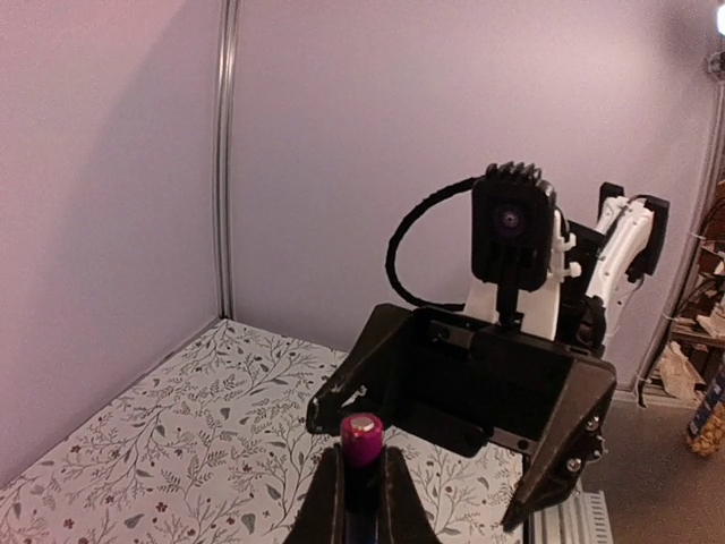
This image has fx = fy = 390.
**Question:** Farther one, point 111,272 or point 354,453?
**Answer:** Point 111,272.

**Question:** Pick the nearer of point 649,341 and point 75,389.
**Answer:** Point 75,389.

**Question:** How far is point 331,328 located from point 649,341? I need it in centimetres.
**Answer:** Around 73.7 centimeters.

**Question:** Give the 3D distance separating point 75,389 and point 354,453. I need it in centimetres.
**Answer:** Around 66.3 centimeters.

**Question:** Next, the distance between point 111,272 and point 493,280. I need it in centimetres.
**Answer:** Around 64.0 centimeters.

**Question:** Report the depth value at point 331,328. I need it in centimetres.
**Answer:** Around 89.4 centimeters.

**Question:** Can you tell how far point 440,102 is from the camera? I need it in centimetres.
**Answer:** Around 66.8 centimeters.

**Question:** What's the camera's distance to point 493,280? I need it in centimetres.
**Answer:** Around 17.7 centimeters.

